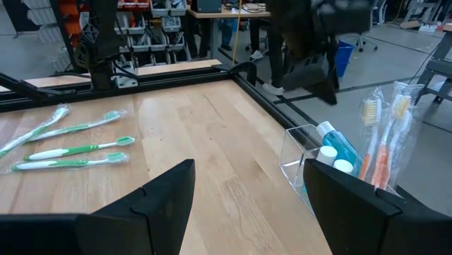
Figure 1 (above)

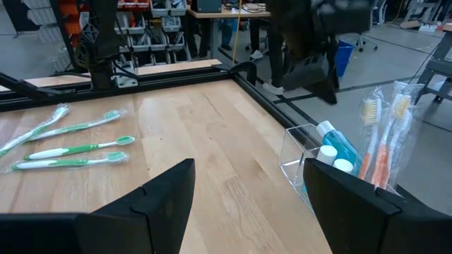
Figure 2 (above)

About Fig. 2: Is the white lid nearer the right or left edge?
Right
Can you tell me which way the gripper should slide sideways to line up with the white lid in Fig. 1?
Right
